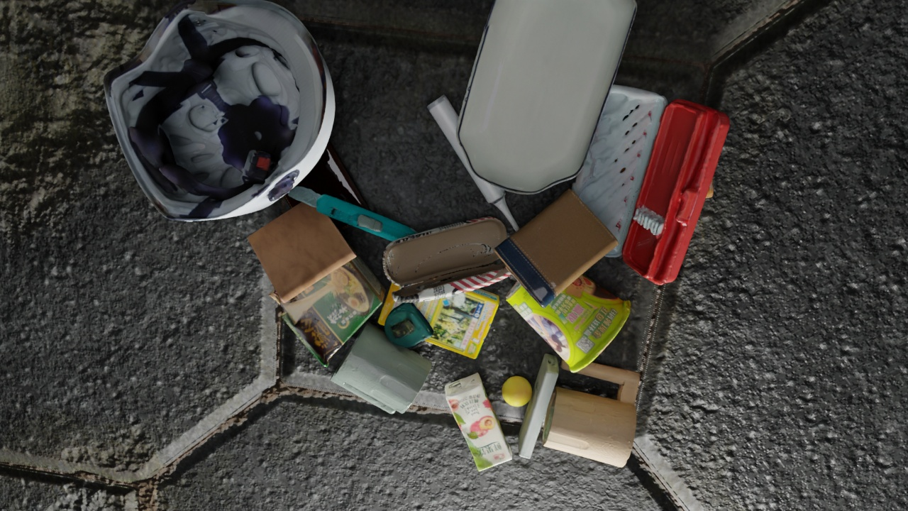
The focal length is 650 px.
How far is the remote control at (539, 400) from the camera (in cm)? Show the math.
Edge pixels: (553, 355), (521, 457)
Actual size across the line of sight ≈ 14.2 cm
Size in pixels = √((553 − 521)² + (457 − 355)²) = 107 px
Distance = focal length × actual size ÷ size in pixels = 650 × 14.2 ÷ 107 = 86.3 cm
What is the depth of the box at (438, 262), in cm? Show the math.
Edge pixels: (383, 267), (508, 236)
Actual size across the line of sight ≈ 15.7 cm
Size in pixels = √((508 − 383)² + (267 − 236)²) = 129 px
Distance = focal length × actual size ÷ size in pixels = 650 × 15.7 ÷ 129 = 79.1 cm
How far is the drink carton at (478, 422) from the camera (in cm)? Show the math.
Edge pixels: (459, 379), (495, 466)
Actual size across the line of sight ≈ 12.8 cm
Size in pixels = √((495 − 459)² + (466 − 379)²) = 94 px
Distance = focal length × actual size ÷ size in pixels = 650 × 12.8 ÷ 94 = 88.5 cm
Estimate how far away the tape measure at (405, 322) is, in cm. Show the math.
Edge pixels: (393, 308), (418, 344)
Actual size across the line of sight ≈ 5.6 cm
Size in pixels = √((418 − 393)² + (344 − 308)²) = 44 px
Distance = focal length × actual size ÷ size in pixels = 650 × 5.6 ÷ 44 = 82.7 cm
